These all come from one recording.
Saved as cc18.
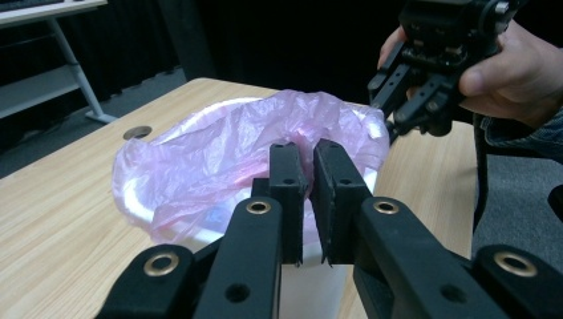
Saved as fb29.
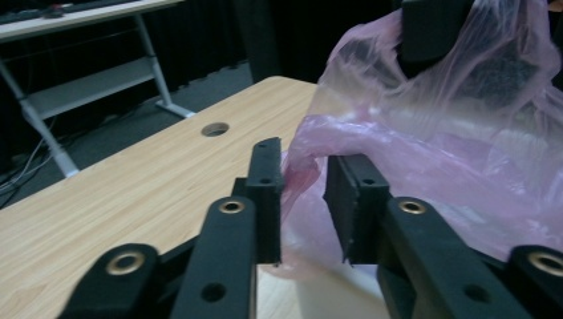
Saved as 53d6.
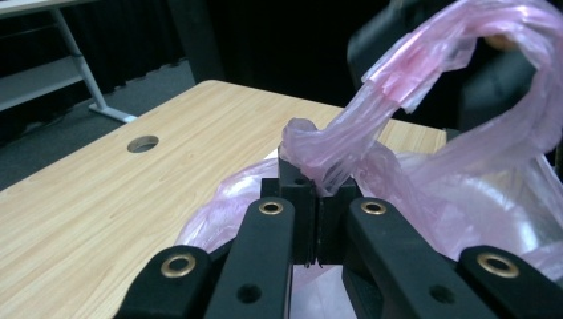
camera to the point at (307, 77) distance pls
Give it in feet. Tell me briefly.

About 3.7 feet.

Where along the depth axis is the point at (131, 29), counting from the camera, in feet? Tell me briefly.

The point at (131, 29) sits about 7.1 feet away.

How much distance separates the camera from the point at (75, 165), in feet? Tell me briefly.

1.4 feet, roughly.

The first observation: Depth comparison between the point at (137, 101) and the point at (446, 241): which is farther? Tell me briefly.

Farther: the point at (137, 101)

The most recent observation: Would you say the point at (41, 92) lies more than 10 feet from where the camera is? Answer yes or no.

No.

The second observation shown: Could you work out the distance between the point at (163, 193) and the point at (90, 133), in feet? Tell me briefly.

They're about 6.5 feet apart.

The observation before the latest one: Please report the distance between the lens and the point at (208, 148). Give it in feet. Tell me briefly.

It's 1.5 feet away.

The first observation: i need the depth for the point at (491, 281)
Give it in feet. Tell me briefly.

Approximately 0.2 feet.

